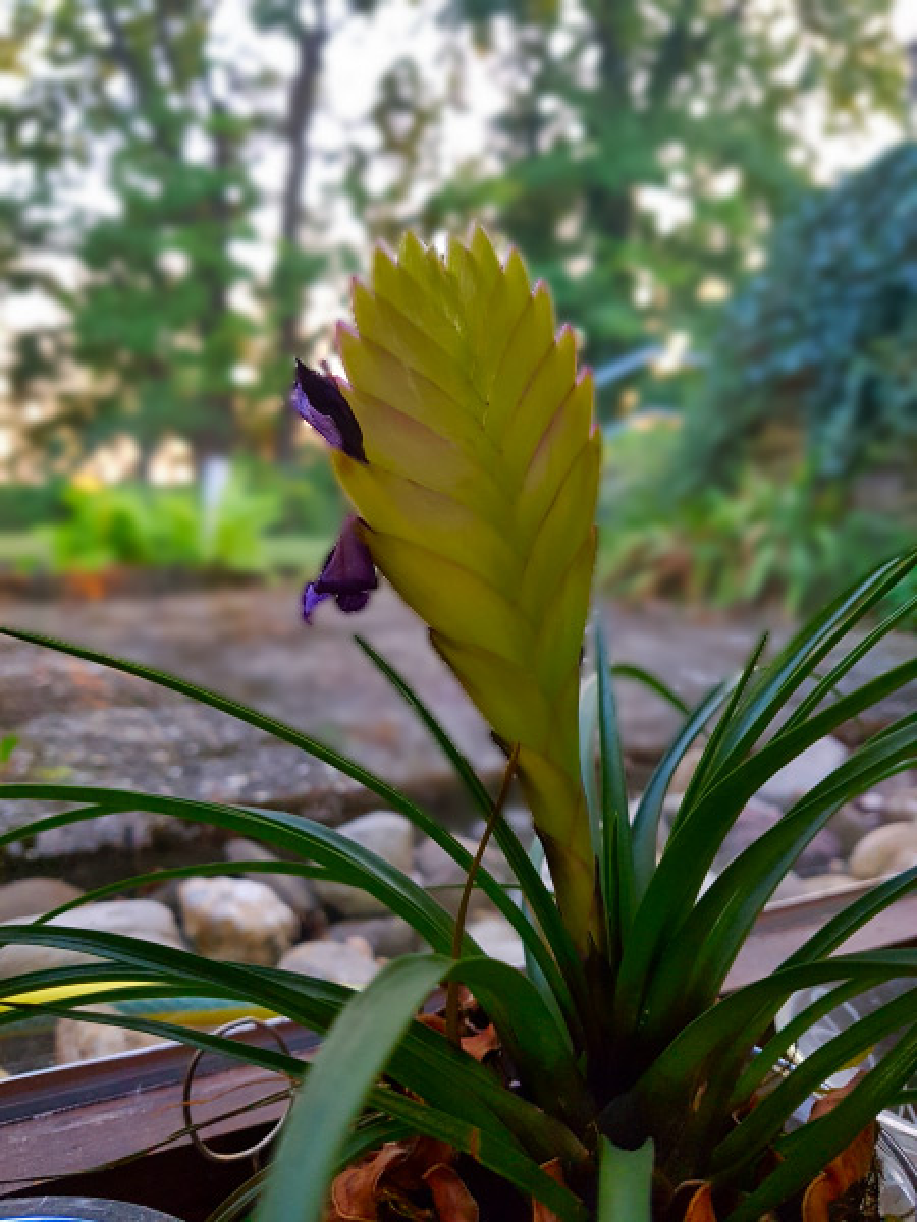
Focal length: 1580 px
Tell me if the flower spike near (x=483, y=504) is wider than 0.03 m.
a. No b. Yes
b
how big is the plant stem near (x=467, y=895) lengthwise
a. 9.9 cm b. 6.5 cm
b
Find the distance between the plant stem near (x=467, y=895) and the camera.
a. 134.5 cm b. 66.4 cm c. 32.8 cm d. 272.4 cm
c
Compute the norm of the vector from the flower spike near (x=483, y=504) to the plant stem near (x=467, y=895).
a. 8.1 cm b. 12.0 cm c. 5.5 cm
a
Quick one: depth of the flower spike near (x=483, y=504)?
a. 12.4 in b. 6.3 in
a
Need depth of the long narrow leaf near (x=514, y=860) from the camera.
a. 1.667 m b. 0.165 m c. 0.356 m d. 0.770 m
c
